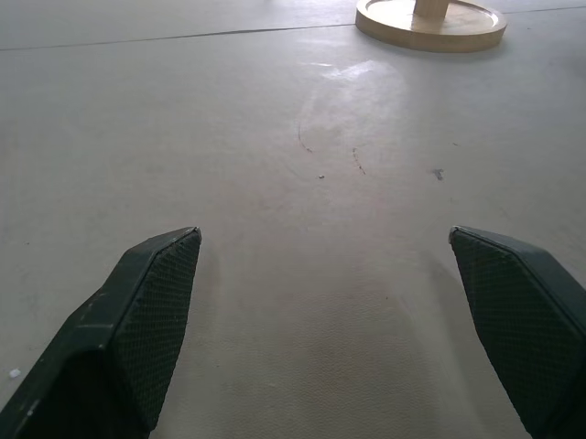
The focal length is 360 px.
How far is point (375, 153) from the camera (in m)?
0.168
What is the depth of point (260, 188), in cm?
14.9
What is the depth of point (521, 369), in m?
0.069
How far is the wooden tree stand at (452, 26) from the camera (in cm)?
29.2
